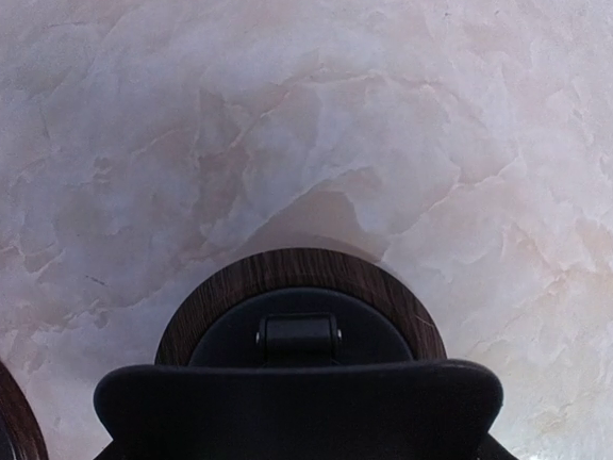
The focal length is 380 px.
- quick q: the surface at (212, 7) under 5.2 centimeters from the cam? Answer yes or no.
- No.
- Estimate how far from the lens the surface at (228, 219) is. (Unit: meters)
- 0.116 meters.
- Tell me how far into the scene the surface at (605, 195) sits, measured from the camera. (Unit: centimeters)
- 11.8 centimeters.
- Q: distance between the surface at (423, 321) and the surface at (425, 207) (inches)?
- 1.4 inches.
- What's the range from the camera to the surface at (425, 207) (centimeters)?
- 11.7 centimeters.
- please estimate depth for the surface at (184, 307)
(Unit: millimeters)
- 103 millimeters.
